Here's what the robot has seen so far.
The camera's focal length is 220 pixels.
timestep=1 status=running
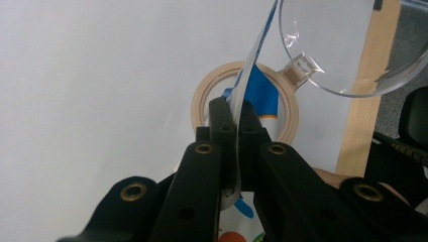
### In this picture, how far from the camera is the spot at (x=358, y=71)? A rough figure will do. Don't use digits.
two hundred sixty-nine millimetres

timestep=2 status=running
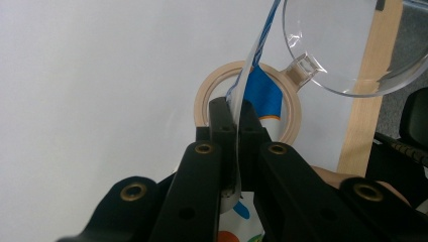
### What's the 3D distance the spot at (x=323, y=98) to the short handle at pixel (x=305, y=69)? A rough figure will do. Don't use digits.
one hundred thirty-two millimetres

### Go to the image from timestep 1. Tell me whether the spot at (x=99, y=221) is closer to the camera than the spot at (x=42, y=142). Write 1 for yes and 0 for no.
1

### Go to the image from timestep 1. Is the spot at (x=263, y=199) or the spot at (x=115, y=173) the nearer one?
the spot at (x=263, y=199)

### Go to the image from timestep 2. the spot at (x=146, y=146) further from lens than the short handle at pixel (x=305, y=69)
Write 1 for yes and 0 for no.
1

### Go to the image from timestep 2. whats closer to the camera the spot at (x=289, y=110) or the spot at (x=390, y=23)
the spot at (x=289, y=110)

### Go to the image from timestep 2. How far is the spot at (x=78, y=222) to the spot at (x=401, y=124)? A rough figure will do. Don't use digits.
four hundred thirty-two millimetres

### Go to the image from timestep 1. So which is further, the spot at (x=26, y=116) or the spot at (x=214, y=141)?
the spot at (x=26, y=116)

